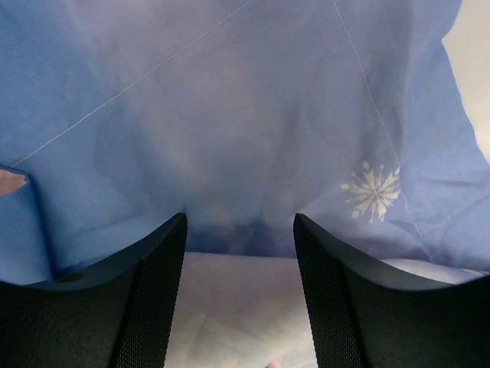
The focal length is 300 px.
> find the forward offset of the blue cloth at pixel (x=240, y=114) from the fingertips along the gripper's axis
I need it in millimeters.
28 mm.
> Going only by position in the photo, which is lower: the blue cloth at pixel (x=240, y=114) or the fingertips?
The fingertips.
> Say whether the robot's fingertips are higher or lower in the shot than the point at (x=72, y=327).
Higher.
